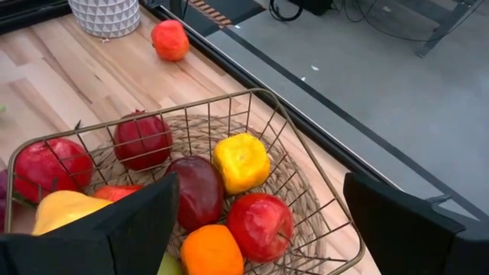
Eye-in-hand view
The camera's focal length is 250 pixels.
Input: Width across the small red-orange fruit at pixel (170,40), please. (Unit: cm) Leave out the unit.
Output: 6.8
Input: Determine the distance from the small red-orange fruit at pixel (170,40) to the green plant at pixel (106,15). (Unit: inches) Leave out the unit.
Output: 5.5
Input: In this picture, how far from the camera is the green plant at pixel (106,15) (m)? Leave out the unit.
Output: 0.480
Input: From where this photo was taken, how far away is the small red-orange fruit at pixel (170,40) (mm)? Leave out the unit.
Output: 467
